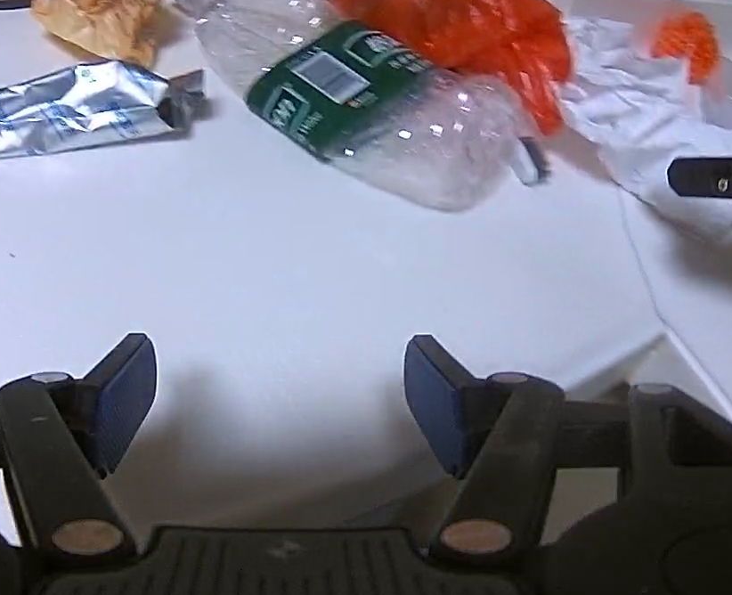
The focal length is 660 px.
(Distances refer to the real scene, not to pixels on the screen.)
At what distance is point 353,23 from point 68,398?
0.924 ft

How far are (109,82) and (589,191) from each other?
24.4cm

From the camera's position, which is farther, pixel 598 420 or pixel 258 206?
pixel 258 206

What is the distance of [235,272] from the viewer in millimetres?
246

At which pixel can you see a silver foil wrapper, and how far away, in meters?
(52, 113), 0.249 meters

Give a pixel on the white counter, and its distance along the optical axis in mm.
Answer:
(52, 264), 225 mm

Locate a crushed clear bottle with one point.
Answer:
(363, 104)

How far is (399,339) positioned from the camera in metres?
0.245

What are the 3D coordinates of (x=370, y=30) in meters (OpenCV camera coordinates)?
(0.004, -0.139, 0.329)

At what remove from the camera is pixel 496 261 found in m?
0.283

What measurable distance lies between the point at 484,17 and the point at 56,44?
0.759 ft

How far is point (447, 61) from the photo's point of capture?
333 mm

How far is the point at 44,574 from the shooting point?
0.193 ft

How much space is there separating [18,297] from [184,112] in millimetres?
113

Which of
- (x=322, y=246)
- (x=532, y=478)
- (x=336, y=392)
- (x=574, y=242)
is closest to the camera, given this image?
(x=532, y=478)

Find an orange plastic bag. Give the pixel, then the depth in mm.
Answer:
(452, 15), 322 mm

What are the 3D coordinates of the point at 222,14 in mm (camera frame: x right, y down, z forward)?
(-79, -156, 337)

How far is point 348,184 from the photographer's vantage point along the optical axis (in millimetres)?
293

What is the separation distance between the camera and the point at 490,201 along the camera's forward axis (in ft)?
1.011

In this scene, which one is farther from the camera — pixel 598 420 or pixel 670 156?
pixel 670 156

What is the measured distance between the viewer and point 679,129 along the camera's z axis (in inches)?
12.41
